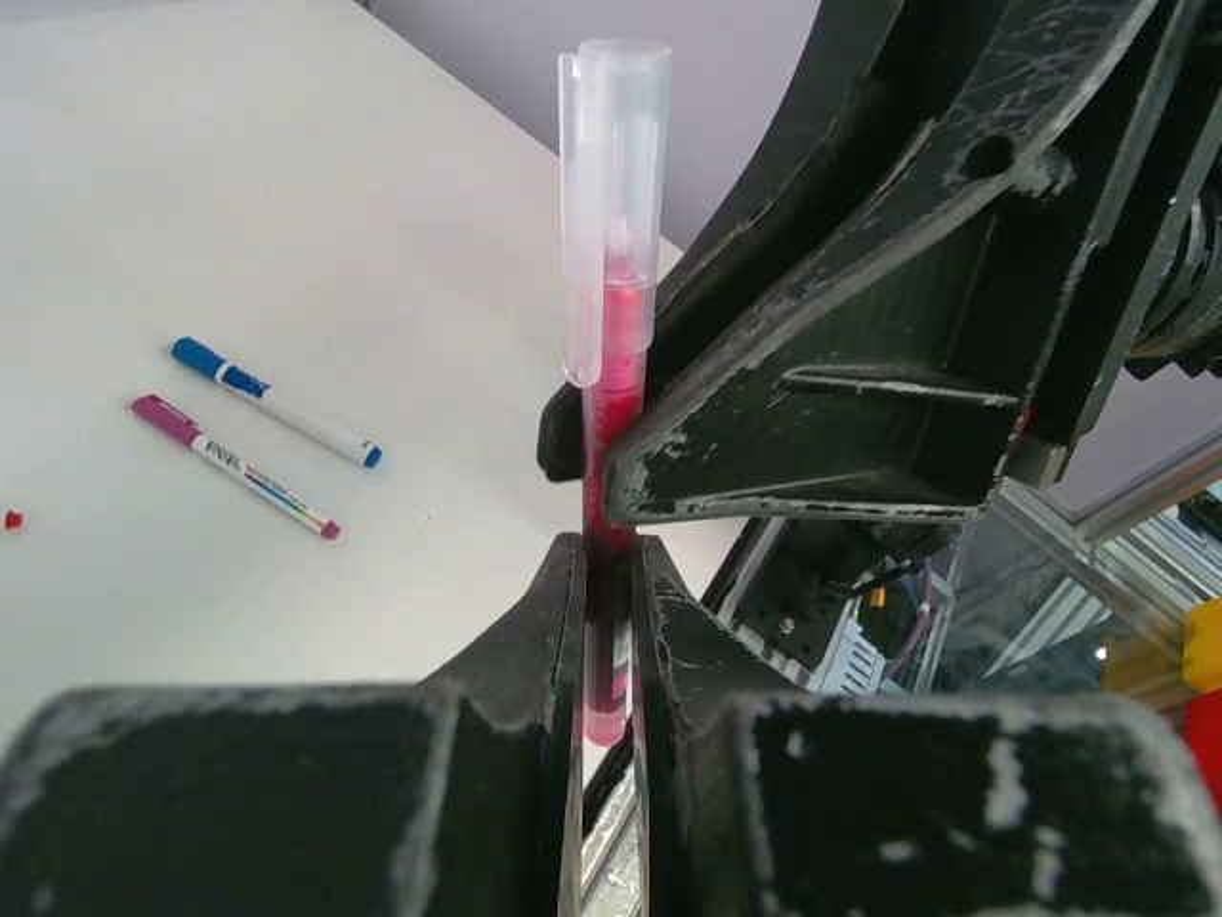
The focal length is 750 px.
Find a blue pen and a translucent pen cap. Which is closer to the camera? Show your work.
Blue pen: pixel (188, 352), depth: about 46.2 cm
Translucent pen cap: pixel (617, 81), depth: about 8.5 cm
Depths: 8.5 < 46.2
Answer: translucent pen cap
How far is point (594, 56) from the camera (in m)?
0.085
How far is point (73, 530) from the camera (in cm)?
38.6
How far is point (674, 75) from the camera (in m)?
0.744
